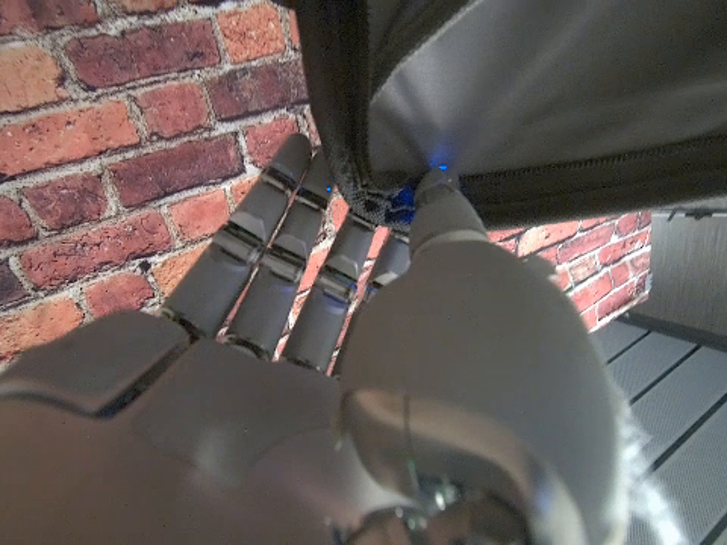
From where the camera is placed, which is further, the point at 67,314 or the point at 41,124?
the point at 67,314

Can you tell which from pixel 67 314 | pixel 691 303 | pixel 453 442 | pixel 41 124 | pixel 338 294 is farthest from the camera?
pixel 691 303

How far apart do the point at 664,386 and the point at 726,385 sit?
23.0 cm

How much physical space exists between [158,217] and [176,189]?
4.6cm

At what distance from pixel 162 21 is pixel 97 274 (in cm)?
33.5

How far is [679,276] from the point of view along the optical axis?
1.877 meters

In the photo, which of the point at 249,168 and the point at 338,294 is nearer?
the point at 338,294

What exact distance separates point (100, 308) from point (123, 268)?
6.5cm

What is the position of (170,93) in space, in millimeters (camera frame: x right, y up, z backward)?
(-271, 231, -450)

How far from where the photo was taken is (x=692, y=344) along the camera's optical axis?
1.913 meters

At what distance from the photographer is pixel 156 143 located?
45.5cm

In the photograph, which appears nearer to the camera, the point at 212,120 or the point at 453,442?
the point at 453,442

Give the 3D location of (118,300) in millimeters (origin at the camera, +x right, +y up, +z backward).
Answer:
(-372, -39, -471)

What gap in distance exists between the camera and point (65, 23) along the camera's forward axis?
384 mm

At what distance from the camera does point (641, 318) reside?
6.866ft

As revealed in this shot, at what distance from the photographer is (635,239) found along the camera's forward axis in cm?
101.8

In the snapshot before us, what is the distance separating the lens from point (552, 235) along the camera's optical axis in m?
0.860

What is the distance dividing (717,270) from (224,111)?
224.0 centimetres

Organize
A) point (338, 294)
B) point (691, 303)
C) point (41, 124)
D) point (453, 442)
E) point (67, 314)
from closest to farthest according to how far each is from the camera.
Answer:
1. point (453, 442)
2. point (338, 294)
3. point (41, 124)
4. point (67, 314)
5. point (691, 303)

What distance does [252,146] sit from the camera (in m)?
0.510

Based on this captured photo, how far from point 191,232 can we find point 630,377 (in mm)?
2045

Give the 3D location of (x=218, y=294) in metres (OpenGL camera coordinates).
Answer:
(-0.042, -0.006, -0.092)

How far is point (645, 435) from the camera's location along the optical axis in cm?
145.7
